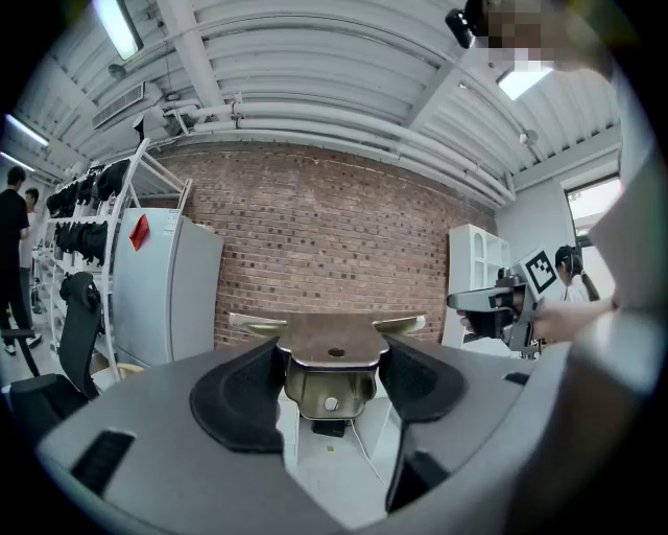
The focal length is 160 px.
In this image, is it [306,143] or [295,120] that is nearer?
[295,120]

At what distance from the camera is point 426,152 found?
1.247 m

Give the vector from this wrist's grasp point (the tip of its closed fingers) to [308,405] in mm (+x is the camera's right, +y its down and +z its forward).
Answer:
(-21, 21, -44)

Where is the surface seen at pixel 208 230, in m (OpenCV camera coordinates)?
(-0.813, -0.223, 0.858)

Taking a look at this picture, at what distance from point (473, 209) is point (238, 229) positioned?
9.361ft

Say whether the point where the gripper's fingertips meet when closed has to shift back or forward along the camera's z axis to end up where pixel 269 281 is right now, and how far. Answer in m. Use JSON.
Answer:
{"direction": "forward", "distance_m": 1.086}

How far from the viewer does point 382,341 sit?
0.250 feet

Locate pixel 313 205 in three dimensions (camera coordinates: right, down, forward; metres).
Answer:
(-0.166, -0.511, 1.301)

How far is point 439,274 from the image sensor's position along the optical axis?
1495 mm

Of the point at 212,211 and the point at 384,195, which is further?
the point at 384,195

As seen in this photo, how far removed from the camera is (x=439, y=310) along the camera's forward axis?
1466 millimetres

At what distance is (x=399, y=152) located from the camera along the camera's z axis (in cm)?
126.4

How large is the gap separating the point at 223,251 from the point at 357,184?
4.360ft

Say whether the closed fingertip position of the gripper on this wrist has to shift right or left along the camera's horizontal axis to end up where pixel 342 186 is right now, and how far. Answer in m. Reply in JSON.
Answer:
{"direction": "right", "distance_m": 0.083}

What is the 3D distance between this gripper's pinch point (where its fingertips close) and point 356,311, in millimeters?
1255

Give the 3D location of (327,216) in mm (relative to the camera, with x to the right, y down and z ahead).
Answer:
(-49, -410, 1315)

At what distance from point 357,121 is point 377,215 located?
833mm

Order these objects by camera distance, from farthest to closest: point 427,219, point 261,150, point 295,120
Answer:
point 427,219
point 261,150
point 295,120

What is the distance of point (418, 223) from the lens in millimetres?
1486

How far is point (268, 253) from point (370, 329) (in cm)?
125.2

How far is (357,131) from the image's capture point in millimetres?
1127

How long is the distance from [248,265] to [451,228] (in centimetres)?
216.0

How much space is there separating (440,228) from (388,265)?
2.756ft

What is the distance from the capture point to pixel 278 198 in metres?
1.253

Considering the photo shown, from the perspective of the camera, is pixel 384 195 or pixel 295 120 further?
pixel 384 195

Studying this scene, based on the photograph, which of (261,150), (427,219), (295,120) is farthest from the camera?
(427,219)

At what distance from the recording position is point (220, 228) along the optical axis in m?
1.151
